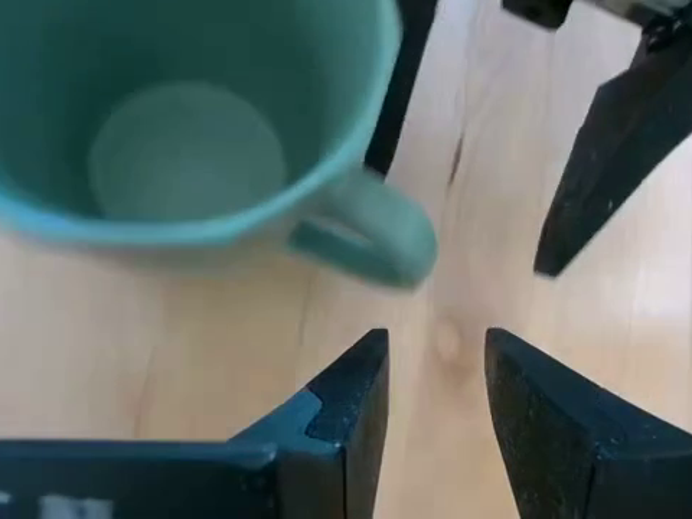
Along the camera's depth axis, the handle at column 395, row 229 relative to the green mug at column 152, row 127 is closer.
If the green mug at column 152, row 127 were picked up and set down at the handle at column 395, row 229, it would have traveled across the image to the right.
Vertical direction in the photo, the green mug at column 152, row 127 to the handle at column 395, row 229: down.
